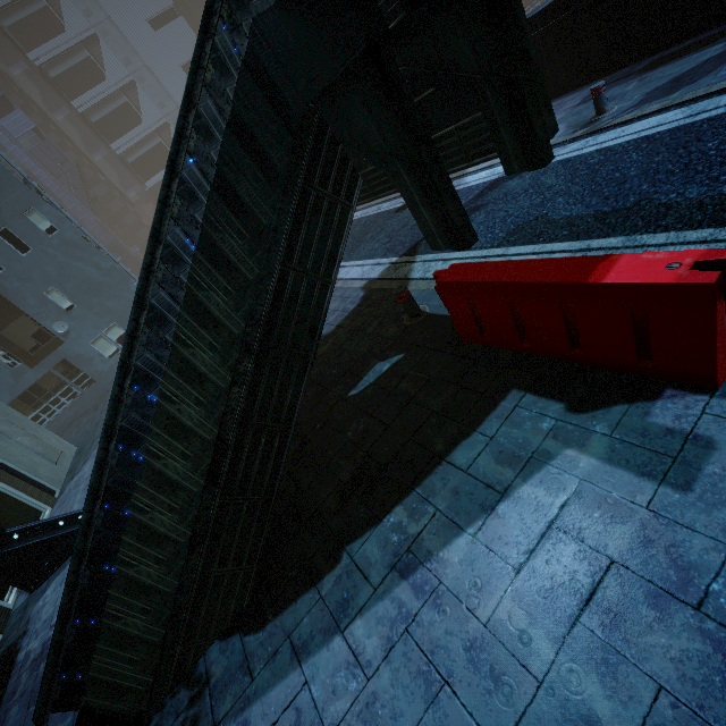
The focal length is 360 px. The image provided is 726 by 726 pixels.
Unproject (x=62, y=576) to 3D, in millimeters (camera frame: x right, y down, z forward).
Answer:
(-5382, 3836, 6512)

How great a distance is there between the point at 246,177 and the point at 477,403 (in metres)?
3.04

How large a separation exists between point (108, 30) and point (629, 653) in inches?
3016

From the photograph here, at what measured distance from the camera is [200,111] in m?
2.71

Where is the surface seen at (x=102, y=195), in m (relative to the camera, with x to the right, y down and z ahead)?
(-46.26, -29.73, 64.50)

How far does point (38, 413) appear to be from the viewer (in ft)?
65.0

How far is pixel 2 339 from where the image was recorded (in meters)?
21.1

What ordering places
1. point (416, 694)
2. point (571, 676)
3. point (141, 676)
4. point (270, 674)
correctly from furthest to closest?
point (141, 676)
point (270, 674)
point (416, 694)
point (571, 676)

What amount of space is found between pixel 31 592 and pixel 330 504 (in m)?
6.95

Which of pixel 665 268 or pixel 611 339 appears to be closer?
pixel 665 268

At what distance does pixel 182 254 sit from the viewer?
9.41 ft

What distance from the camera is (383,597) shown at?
9.66 ft

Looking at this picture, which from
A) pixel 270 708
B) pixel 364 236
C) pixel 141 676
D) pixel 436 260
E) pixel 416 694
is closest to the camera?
pixel 416 694

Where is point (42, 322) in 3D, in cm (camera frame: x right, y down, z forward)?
(-1629, -205, 1845)

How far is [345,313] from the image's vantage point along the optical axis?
7.65 m

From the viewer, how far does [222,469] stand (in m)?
3.32

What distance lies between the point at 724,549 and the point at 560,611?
965 mm

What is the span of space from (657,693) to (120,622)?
391 centimetres

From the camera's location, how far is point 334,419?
16.9ft

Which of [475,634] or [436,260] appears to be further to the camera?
[436,260]

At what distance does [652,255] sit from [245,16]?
3549 mm

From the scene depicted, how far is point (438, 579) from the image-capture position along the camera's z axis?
280 centimetres

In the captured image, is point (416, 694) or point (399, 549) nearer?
point (416, 694)
